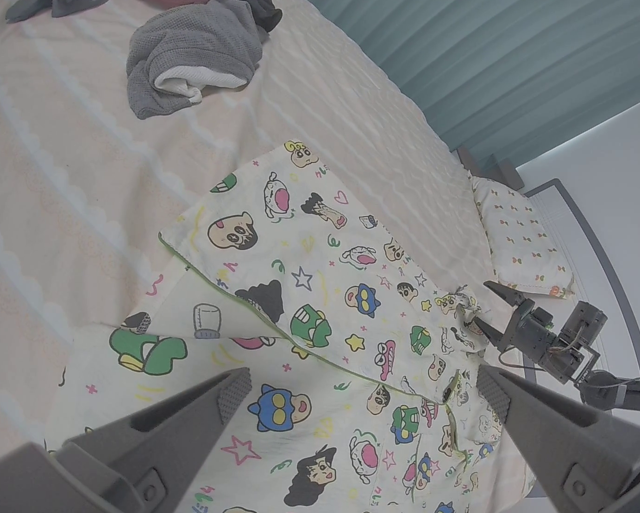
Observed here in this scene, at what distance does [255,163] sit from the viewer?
0.867ft

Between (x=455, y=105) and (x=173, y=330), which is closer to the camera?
(x=173, y=330)

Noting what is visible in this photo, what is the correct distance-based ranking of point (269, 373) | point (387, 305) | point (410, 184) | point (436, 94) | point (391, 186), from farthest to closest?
point (436, 94) → point (410, 184) → point (391, 186) → point (387, 305) → point (269, 373)

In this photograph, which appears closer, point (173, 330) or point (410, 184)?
point (173, 330)

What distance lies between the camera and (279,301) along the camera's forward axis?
0.749ft

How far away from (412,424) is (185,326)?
0.288 meters

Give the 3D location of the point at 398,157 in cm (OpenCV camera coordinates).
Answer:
(19.5, -25.3, 56.3)

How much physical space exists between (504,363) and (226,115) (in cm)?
82.1

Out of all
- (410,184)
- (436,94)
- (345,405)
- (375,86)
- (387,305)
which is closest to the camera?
(345,405)

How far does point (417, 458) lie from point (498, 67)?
5.527 feet

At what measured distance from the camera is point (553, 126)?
0.956 meters

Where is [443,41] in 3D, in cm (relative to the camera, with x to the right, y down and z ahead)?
(60.2, -115.4, 88.6)

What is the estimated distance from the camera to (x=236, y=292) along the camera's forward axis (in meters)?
0.202

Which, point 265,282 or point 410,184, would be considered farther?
point 410,184

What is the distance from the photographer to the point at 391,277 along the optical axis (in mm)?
345

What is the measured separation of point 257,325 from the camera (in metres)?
0.201

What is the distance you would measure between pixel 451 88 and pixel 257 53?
4.349ft

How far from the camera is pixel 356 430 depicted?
215 mm

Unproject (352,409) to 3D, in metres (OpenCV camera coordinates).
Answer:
(0.028, 0.157, 0.221)

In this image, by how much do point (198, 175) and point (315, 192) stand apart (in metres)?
0.146

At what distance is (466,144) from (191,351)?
1.773 metres

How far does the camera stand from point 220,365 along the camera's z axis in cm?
16.9

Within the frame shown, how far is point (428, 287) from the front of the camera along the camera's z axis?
1.276ft
